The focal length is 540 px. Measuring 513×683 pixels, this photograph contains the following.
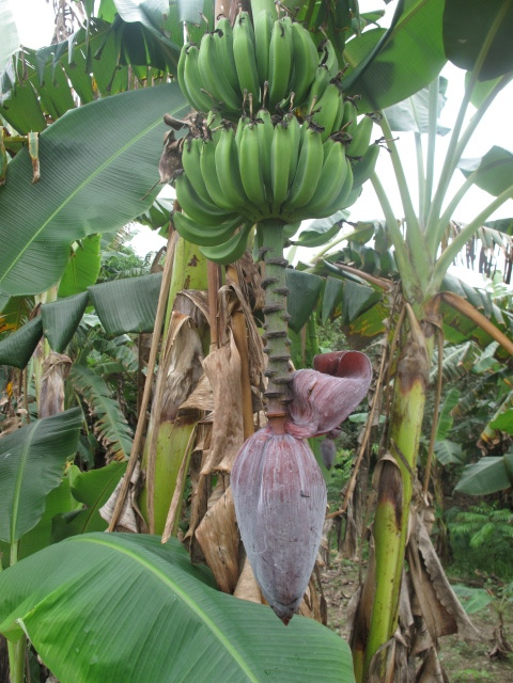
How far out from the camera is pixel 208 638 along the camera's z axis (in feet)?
2.47

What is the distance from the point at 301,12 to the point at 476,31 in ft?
1.57

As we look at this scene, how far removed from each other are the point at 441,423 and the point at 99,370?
2.97 meters

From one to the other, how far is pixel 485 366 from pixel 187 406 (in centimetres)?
337

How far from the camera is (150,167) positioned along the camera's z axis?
1397mm

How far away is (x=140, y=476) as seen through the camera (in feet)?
3.79

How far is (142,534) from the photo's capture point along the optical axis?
1056 millimetres

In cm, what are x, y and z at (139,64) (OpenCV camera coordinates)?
(-32, -77, 149)

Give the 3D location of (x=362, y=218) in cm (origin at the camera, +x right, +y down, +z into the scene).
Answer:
(50, -57, 250)

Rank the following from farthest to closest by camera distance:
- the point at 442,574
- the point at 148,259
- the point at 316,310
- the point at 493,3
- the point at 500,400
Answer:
the point at 148,259 > the point at 500,400 > the point at 316,310 > the point at 442,574 > the point at 493,3

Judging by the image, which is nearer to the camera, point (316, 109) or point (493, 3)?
point (316, 109)

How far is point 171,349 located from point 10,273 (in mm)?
569

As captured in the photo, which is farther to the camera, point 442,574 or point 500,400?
point 500,400

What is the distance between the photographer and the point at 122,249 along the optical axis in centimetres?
710

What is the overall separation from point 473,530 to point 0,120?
184 inches

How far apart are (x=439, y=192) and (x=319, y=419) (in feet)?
3.92

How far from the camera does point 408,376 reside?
4.78 ft

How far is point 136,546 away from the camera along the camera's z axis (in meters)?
0.91

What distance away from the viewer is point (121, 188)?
1.39 meters

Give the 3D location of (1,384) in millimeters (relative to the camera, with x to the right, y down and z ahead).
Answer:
(-1517, 258, 3201)

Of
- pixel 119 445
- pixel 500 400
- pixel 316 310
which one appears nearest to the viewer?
pixel 316 310

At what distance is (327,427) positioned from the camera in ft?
2.06

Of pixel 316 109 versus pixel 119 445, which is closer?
pixel 316 109
